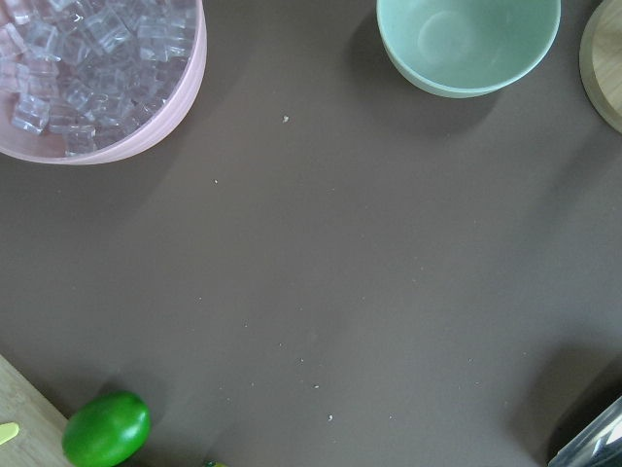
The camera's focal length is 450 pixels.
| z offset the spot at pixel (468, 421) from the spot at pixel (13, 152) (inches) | 2 |
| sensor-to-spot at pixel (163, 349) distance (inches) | 15 |
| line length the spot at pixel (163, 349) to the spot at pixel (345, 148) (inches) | 9 |
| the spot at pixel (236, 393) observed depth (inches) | 15 |
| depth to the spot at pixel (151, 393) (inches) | 15 |
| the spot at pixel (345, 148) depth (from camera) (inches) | 15 |
